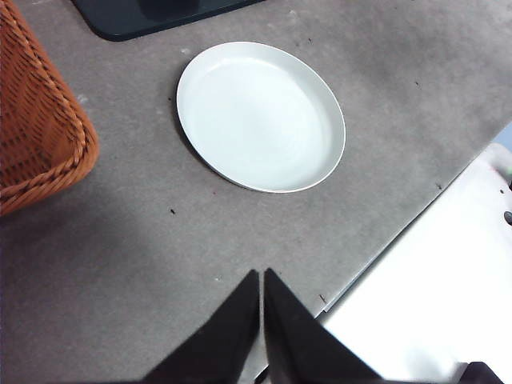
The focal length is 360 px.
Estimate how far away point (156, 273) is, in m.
0.30
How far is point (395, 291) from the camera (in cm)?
37.4
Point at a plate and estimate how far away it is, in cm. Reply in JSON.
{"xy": [261, 116], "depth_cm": 39.9}
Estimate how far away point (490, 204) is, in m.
0.48
